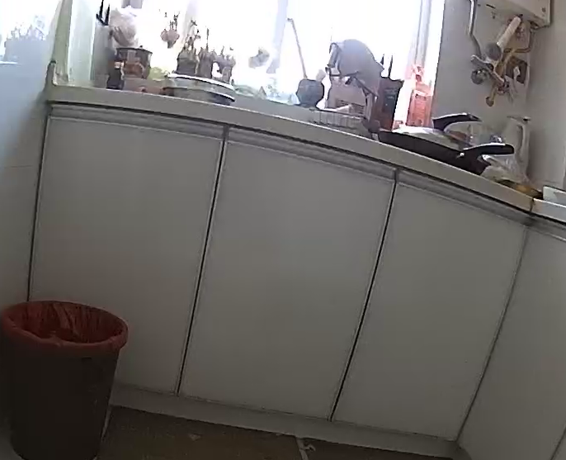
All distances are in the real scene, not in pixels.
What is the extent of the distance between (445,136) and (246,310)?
76.4cm

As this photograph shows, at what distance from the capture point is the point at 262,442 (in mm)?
1209

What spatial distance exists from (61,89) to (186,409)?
2.712ft

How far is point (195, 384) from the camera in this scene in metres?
1.19

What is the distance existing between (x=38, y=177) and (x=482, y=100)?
1500 mm

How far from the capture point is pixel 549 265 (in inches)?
44.38

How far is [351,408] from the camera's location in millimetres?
1255

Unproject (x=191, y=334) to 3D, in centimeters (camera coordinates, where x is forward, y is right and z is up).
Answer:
(116.0, -21.4, -24.3)

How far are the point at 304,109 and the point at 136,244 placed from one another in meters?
0.80

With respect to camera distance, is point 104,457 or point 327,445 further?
point 327,445

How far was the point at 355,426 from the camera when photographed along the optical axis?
1273 millimetres

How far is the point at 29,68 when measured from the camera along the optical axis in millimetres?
886

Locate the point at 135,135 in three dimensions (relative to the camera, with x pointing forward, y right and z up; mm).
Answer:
(1072, -309, 213)

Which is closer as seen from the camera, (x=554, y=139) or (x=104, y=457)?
(x=104, y=457)

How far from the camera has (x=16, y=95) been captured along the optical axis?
84.2 cm

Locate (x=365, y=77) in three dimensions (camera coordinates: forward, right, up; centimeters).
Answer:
(149.8, 26.7, 46.7)

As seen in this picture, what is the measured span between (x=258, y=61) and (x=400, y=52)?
0.52 m

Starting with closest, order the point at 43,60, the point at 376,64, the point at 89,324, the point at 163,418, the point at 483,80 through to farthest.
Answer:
the point at 43,60 → the point at 89,324 → the point at 163,418 → the point at 376,64 → the point at 483,80

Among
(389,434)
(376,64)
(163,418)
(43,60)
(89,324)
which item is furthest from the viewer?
(376,64)

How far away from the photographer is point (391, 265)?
47.19 inches

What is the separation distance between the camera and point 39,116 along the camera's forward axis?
994 mm

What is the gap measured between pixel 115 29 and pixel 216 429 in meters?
1.25
